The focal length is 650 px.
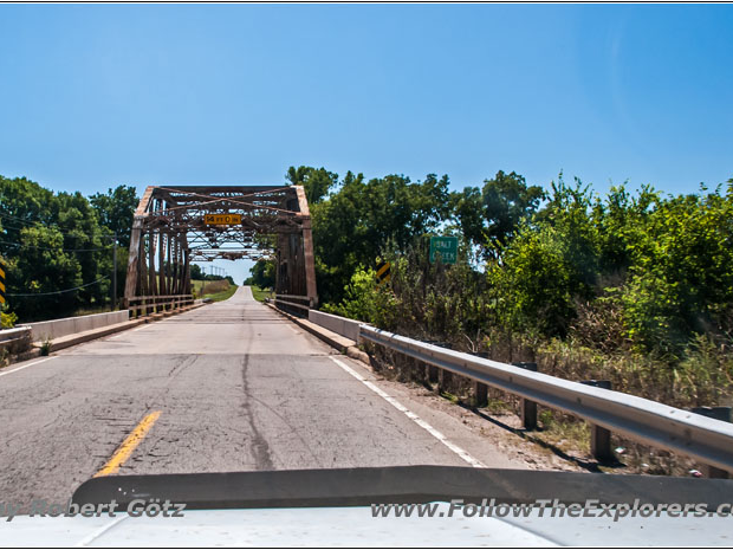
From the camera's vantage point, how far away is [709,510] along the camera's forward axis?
322cm

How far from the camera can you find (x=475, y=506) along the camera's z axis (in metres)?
3.07

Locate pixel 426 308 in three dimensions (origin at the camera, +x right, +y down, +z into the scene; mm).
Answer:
(1040, 580, 11402)

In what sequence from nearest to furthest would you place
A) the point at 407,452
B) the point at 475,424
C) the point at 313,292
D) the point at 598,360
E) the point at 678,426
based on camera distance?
the point at 678,426 → the point at 407,452 → the point at 475,424 → the point at 598,360 → the point at 313,292

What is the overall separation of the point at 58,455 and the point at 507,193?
1726 inches

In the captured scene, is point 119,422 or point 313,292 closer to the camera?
point 119,422

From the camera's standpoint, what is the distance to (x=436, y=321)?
11.2 m

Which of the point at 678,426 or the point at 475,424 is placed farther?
the point at 475,424

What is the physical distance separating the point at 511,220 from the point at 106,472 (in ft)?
145

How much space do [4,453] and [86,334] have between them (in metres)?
12.6

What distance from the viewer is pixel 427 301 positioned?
11450 mm

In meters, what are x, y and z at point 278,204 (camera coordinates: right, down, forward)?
(-5.67, -4.56, 41.21)

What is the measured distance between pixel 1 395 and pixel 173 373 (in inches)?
113

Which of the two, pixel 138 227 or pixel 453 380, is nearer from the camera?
pixel 453 380

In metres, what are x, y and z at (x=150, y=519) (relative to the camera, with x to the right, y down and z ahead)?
(-0.93, 1.05, 2.72)

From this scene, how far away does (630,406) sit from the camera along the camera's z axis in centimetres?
459

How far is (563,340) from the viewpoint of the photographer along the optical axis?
491 inches

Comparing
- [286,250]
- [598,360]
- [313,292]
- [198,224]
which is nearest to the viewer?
[598,360]

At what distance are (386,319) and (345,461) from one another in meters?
7.44

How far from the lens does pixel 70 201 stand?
71.0m

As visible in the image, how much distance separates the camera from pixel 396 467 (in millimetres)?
3745

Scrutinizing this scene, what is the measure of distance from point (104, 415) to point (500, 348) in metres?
5.33

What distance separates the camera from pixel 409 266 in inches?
490
